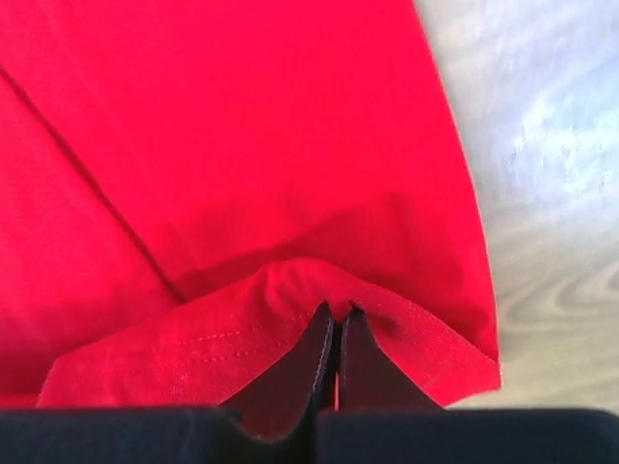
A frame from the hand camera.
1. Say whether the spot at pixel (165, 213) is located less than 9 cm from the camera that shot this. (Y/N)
N
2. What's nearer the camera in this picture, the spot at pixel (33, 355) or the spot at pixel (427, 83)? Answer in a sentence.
Comparing how far the spot at pixel (33, 355) and the spot at pixel (427, 83) are from the camera, the nearer is the spot at pixel (427, 83).
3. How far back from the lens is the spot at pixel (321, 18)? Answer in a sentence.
The range from the camera to the spot at pixel (321, 18) is 16.8 cm.
